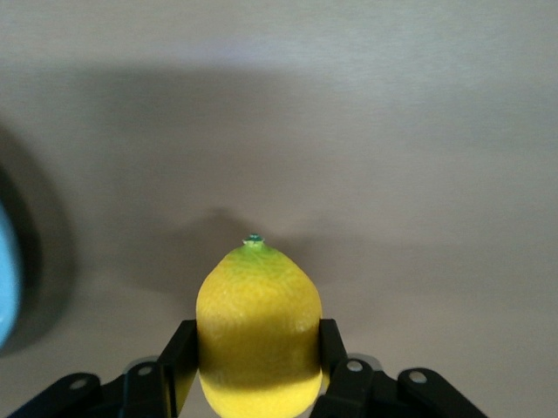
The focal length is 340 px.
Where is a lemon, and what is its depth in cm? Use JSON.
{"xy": [258, 305], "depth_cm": 14.3}
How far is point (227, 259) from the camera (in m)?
0.168
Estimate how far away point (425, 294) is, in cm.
22.2
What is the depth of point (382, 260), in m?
0.212
